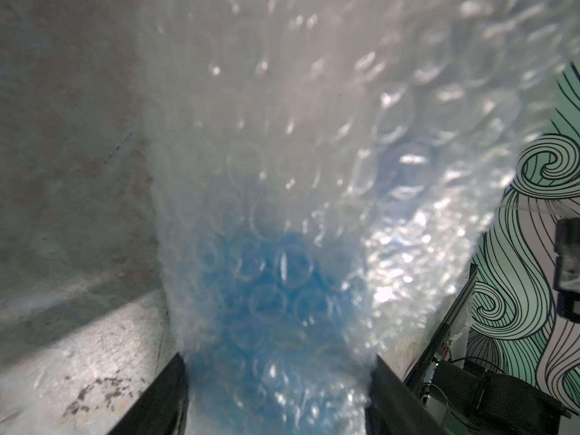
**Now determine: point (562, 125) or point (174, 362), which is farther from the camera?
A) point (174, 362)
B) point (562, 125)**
B) point (562, 125)

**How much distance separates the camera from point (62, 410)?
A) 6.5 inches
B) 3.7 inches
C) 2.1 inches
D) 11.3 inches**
B) 3.7 inches

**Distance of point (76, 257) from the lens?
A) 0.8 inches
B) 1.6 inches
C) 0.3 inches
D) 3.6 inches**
D) 3.6 inches

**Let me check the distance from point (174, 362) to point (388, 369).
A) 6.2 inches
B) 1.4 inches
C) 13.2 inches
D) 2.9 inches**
D) 2.9 inches

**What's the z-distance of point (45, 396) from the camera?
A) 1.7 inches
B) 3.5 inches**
B) 3.5 inches

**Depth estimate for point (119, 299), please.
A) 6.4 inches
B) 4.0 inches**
B) 4.0 inches

